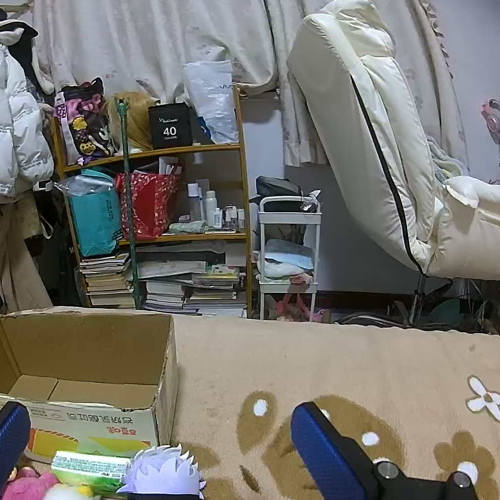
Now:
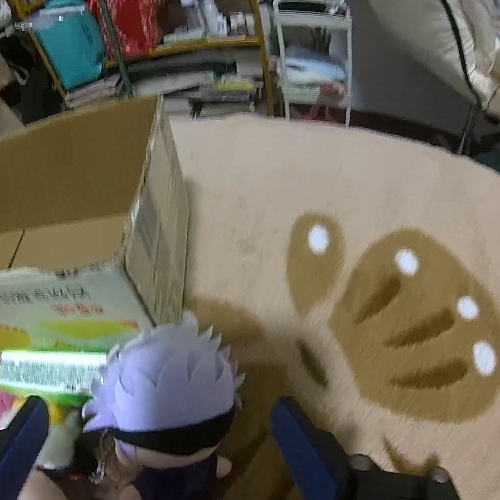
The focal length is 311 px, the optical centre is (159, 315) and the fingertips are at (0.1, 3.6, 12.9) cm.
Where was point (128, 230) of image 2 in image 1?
[157, 394]
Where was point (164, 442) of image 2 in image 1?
out of view
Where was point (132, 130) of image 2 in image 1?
[155, 336]
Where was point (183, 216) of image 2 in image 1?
[174, 391]
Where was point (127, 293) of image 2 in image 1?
[152, 426]
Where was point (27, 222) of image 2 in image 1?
[62, 374]
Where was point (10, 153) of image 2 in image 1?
[67, 327]
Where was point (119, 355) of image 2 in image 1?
[140, 456]
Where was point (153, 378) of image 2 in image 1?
[158, 468]
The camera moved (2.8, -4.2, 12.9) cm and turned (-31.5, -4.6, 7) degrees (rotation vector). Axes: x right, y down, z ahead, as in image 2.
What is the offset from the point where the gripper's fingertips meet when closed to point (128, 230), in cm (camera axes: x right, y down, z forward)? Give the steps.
Same point in image 1: (157, 394)
Lens distortion: small
Corrected for the turn = (157, 394) rotated by (31.5, 4.6, -7) degrees = (182, 217)
Disparity in x = 182 − 128 = 54 px
Pixels from centre = 182 − 159 = 23 px
Depth = (focal length × move right − pixels from centre × move ahead) ÷ disparity = (311 × 2.8 − 23 × 12.9) ÷ 54 = (870.8 − 296.7) ÷ 54 = 574.1 ÷ 54 = 10.6 cm
Right of the camera = (x − centre x) × depth ÷ focal length = (128 − 159) × 10.6 ÷ 311 = -1.1 cm
Down from the camera = (y − centre y) × depth ÷ focal length = (230 − 315) × 10.6 ÷ 311 = -2.9 cm
Offset = (right, down, depth) − fingertips = (-1.1, -2.9, 10.6) − (0.1, 3.6, 12.9) = (-1.2, -6.5, -2.3) cm
Would the fingertips close on that exact spot? no
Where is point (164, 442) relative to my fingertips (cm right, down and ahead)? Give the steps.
Same point in image 1: out of view, so can't triangulate
Depth ≈ 12.7 cm
Right of the camera ≈ 0.2 cm
Down from the camera ≈ 5.5 cm
Offset = (right, down, depth) − fingertips = (0.2, 5.5, 12.7) − (0.1, 3.6, 12.9) = (0.1, 1.9, -0.2) cm
Would the fingertips close on that exact spot? maybe
